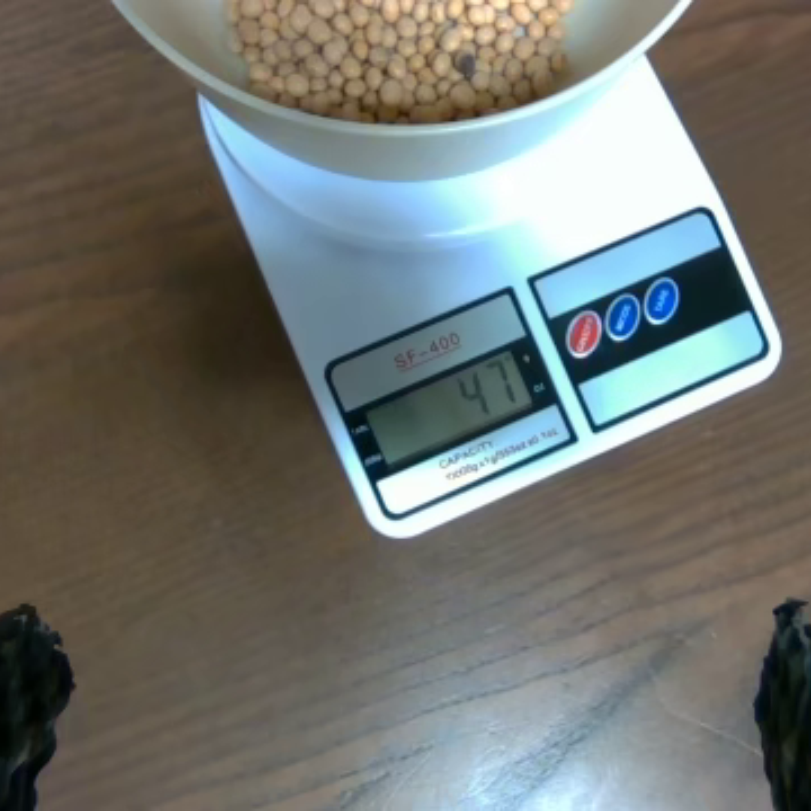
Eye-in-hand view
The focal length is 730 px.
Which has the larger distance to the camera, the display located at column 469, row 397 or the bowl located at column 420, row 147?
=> The display is the farther one.
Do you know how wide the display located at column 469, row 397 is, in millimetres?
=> Maybe 19 millimetres.
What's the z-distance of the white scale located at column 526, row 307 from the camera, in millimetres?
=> It's about 243 millimetres away.
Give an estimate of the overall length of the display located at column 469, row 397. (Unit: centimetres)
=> It's about 5.2 centimetres long.
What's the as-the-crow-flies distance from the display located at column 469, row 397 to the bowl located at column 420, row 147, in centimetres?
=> Close to 9.2 centimetres.
